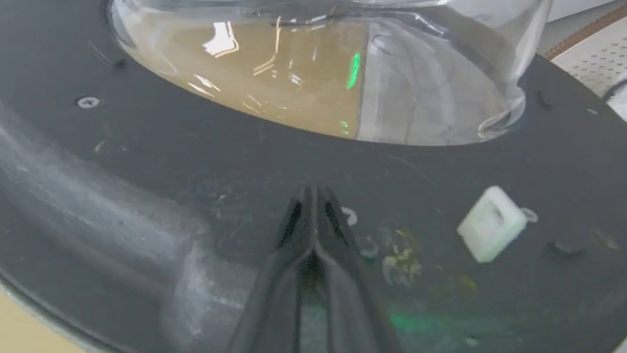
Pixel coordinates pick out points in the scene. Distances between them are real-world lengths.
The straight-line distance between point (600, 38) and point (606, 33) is 0.7 centimetres.
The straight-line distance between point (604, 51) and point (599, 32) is 4.1 centimetres.
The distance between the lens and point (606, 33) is 38.0 centimetres.
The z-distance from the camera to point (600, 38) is 38.6 centimetres.
